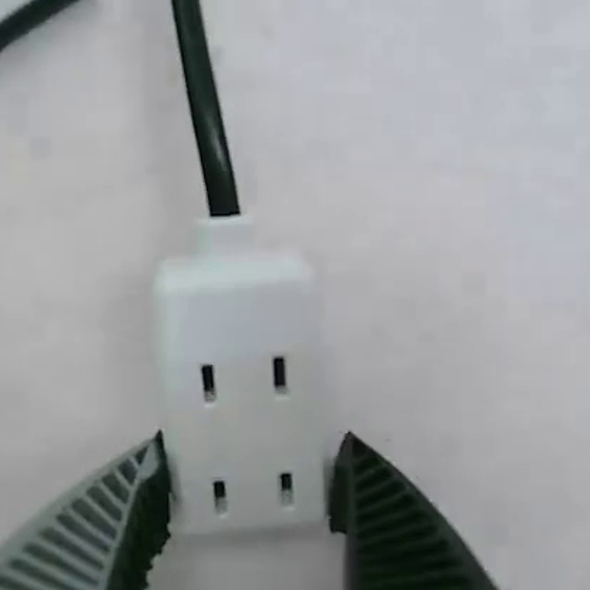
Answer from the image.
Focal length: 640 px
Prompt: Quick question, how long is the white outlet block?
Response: About 57 millimeters

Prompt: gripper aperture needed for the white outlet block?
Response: About 27 millimeters

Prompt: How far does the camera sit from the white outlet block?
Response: About 112 millimeters

